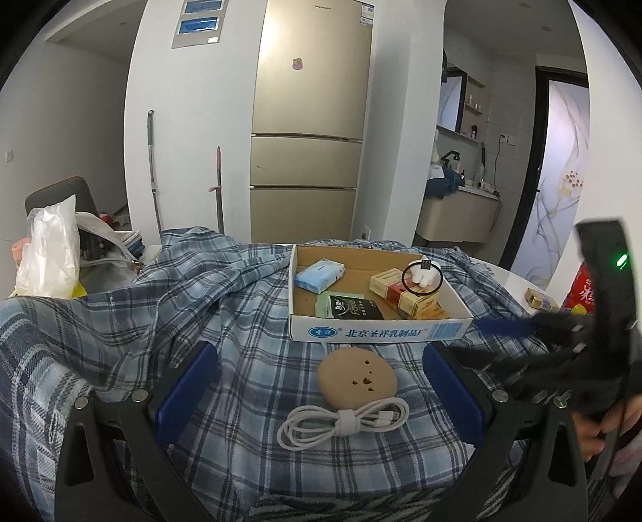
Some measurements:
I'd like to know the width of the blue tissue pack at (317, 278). The blue tissue pack at (317, 278): about 4.4 cm.
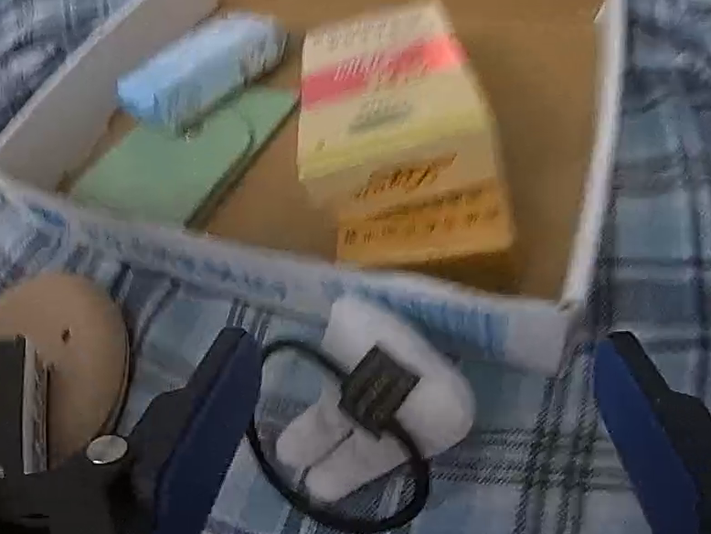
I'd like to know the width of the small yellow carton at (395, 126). The small yellow carton at (395, 126): about 5.6 cm.
